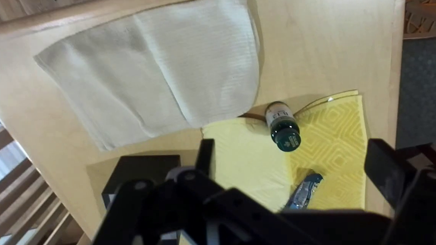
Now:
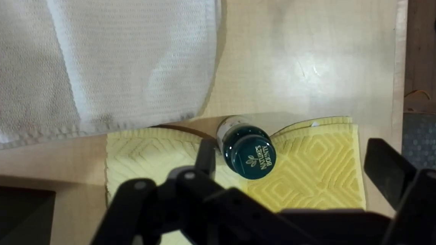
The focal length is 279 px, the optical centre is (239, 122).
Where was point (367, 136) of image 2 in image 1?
[370, 102]
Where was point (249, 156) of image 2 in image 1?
[285, 142]
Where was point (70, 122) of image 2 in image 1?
[182, 123]
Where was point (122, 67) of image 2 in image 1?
[204, 88]
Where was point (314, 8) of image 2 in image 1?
[325, 22]
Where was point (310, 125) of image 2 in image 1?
[327, 100]
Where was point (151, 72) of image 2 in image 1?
[221, 89]
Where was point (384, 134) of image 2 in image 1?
[383, 97]
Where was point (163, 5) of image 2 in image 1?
[221, 46]
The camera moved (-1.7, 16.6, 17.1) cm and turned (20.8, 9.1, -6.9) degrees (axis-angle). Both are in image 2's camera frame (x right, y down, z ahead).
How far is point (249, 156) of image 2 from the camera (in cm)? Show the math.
In image 1: (285, 142)
Lens distortion: small
With the camera's turn undone = (285, 142) rotated by (-20.8, -9.1, 6.9) degrees = (233, 254)
Parallax in y = 254 - 156 = 98 px
Pixels from centre = 254 - 122 = 132 px
Depth = (focal length · move down - pixels from centre · move ahead) / parallax = (279 · 16.6 - 132 · 17.1) / 98 = (4631.4 - 2257.2) / 98 = 2374.2 / 98 = 24.2 cm
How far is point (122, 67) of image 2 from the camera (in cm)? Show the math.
In image 1: (204, 88)
Lens distortion: small
With the camera's turn undone = (204, 88) rotated by (-20.8, -9.1, 6.9) degrees = (154, 184)
Parallax in y = 184 - 67 = 117 px
Pixels from centre = 184 - 122 = 62 px
Depth = (focal length · move down - pixels from centre · move ahead) / parallax = (279 · 16.6 - 62 · 17.1) / 117 = (4631.4 - 1060.2) / 117 = 3571.2 / 117 = 30.5 cm
